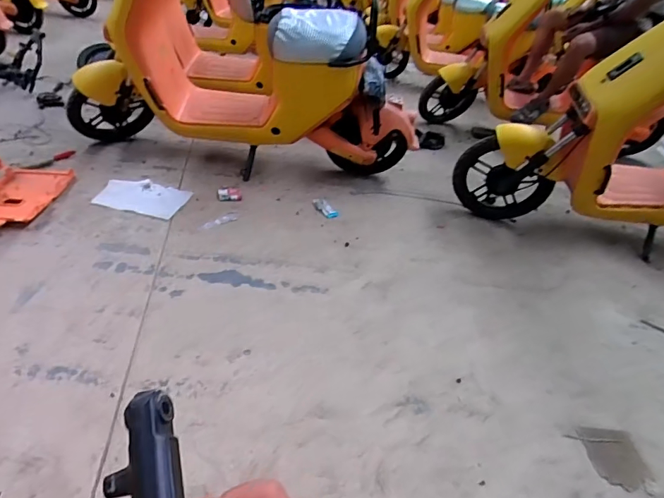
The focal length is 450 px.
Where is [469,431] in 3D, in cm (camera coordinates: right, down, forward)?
(32.6, 43.5, 109.1)

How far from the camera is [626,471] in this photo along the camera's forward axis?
1.061 metres

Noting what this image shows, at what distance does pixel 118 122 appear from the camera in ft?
6.161

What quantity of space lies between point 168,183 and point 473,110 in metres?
1.796

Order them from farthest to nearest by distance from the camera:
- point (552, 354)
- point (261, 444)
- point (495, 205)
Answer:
point (495, 205)
point (552, 354)
point (261, 444)

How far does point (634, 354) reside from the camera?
4.526ft

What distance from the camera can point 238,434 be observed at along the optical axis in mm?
991

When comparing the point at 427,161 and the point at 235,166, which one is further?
the point at 427,161

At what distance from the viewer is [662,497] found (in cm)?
102.6

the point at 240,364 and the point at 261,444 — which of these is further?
the point at 240,364

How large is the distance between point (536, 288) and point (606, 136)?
0.522 metres

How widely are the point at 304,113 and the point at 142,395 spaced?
1532mm

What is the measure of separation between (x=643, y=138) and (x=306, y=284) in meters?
1.829

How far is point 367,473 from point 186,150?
1.600m

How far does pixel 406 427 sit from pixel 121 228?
1108 millimetres

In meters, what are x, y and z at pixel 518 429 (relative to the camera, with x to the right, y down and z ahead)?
(0.459, 0.445, 1.137)

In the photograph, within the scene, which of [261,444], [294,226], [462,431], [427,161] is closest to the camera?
[261,444]

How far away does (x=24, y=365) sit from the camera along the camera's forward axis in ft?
3.290

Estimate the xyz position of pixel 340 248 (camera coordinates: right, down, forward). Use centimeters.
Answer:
(2.7, -0.1, 160.3)

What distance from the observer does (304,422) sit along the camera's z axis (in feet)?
3.396

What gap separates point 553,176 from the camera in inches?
63.04

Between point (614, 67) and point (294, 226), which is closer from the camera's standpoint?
point (614, 67)

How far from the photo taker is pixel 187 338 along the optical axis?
3.830 ft
